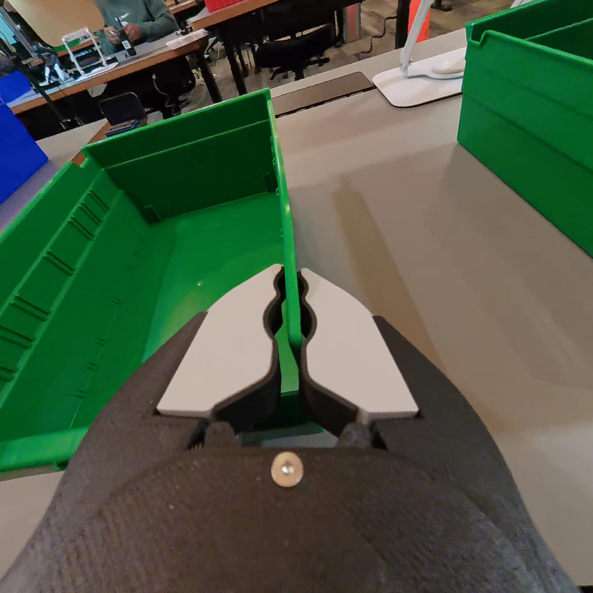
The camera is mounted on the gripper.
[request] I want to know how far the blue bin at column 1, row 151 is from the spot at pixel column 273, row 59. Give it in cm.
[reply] 184.5 centimeters
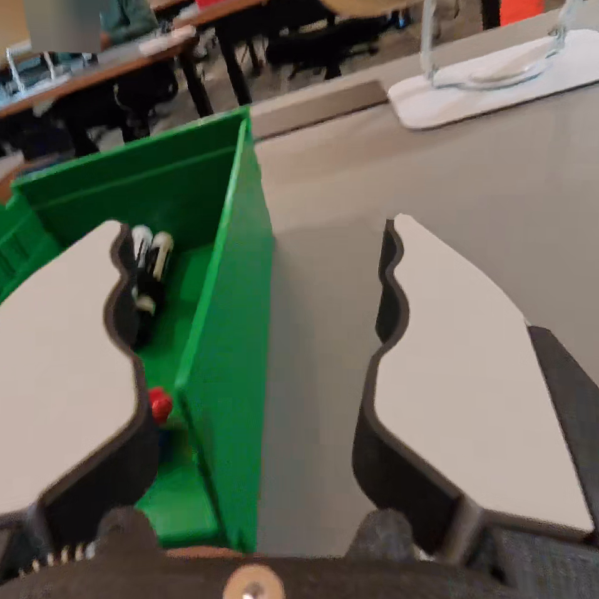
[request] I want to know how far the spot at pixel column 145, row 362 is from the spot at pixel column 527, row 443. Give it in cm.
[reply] 28.7 centimeters
